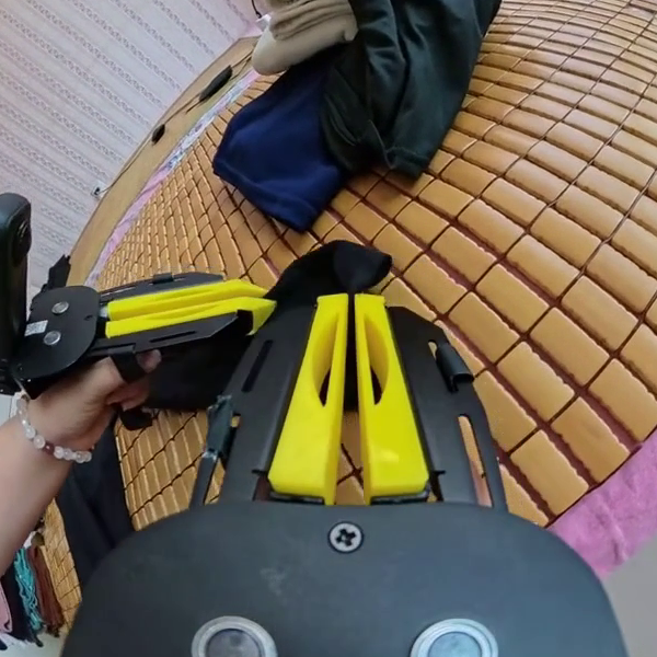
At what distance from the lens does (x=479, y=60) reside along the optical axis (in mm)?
250

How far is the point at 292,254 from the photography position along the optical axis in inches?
12.61

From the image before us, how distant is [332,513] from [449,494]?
1.01 inches

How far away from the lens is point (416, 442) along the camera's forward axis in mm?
69

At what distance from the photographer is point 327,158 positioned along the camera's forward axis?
11.91 inches

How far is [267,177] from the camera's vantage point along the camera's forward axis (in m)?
0.334

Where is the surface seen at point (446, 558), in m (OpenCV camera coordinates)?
(0.019, 0.041, 0.043)

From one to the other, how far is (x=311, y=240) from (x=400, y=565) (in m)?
0.301

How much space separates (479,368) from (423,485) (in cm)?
14.0

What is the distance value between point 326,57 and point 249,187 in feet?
0.726

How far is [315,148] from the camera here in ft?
1.009

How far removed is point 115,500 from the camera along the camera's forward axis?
340 mm

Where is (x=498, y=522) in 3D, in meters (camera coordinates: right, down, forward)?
(0.031, 0.038, 0.046)

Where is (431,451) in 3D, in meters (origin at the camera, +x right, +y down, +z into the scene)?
(0.024, 0.029, 0.066)

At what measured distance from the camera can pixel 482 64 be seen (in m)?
0.247

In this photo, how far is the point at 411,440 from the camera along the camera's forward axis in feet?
0.226
